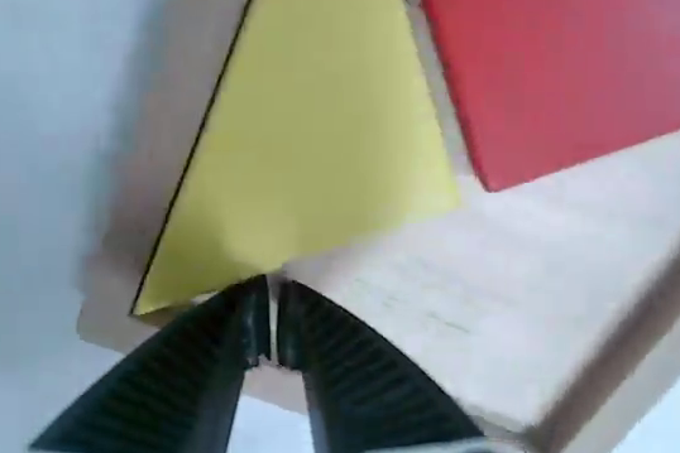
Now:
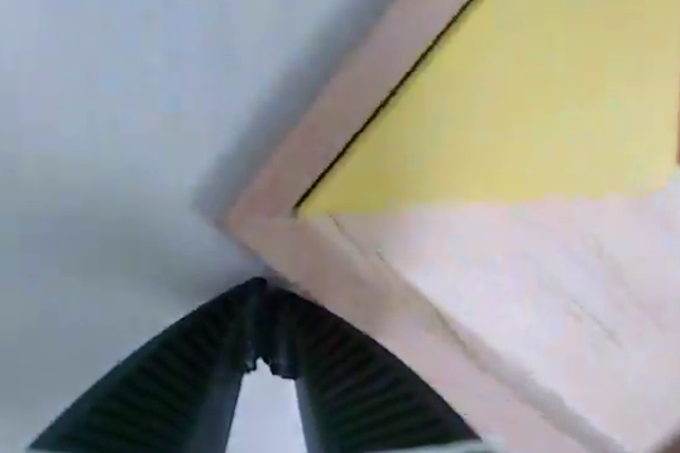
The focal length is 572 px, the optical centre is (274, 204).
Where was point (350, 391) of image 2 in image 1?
on the gripper
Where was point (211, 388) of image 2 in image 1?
on the gripper
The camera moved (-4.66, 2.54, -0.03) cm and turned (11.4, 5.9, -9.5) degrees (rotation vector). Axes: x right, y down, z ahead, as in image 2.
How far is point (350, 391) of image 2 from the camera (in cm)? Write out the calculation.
Match in image 1: it moves with the camera, so can't triangulate
Depth ≈ 9.6 cm
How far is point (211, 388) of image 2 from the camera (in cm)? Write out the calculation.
Match in image 1: it moves with the camera, so can't triangulate
Depth ≈ 9.7 cm
